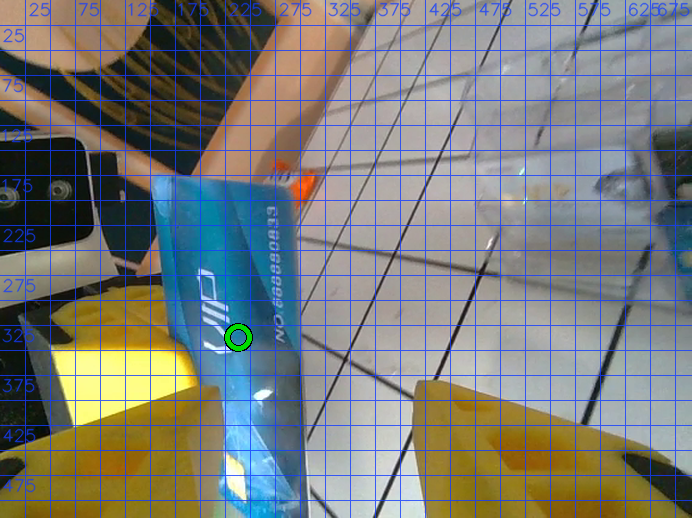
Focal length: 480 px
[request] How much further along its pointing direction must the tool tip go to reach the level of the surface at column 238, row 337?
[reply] 15 mm.
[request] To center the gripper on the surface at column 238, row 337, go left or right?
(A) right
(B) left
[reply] B
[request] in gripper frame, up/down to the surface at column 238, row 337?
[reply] 6 mm up.
